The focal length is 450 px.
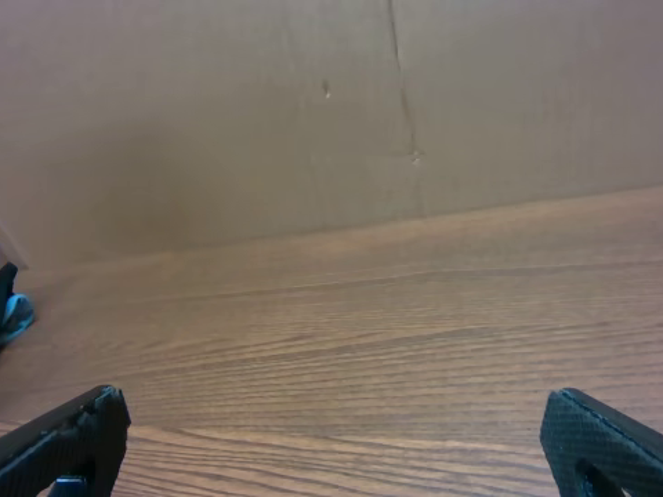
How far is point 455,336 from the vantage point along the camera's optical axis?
393 mm

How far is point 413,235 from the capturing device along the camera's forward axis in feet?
1.931

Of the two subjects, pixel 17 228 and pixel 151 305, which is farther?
pixel 17 228

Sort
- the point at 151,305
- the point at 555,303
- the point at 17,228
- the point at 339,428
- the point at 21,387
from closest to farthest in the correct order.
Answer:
the point at 339,428 < the point at 555,303 < the point at 21,387 < the point at 151,305 < the point at 17,228

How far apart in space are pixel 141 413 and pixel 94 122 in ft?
1.653

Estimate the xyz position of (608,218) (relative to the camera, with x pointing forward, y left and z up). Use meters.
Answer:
(0.496, -0.310, 0.033)

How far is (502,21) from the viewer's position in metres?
0.504

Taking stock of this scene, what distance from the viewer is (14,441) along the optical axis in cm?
6.7

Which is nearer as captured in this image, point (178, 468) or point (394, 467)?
point (394, 467)

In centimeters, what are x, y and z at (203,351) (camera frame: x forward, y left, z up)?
(47.8, 13.6, -11.0)

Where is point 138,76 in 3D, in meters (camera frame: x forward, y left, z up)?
(0.654, 0.282, 0.252)

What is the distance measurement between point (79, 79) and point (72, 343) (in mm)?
399

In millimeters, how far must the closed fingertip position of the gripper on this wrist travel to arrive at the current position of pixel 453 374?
282

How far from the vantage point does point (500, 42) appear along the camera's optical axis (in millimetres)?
513

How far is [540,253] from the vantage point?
471 millimetres

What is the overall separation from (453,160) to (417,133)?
6.0 cm

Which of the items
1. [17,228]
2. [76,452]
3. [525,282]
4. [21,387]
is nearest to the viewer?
[76,452]

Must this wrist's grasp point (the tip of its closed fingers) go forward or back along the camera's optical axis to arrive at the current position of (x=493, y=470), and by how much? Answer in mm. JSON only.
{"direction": "forward", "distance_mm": 178}

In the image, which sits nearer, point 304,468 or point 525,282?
point 304,468

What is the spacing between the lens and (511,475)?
267mm

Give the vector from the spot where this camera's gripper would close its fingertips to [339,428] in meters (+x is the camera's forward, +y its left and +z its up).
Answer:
(0.241, -0.005, -0.101)

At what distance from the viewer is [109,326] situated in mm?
589

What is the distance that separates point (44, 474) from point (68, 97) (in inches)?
30.83

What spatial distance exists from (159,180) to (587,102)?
0.620 meters

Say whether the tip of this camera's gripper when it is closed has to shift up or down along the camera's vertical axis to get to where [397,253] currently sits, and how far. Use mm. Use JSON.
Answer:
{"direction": "up", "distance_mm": 28}

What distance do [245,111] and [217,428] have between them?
0.436 metres

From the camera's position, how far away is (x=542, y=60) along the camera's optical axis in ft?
1.674
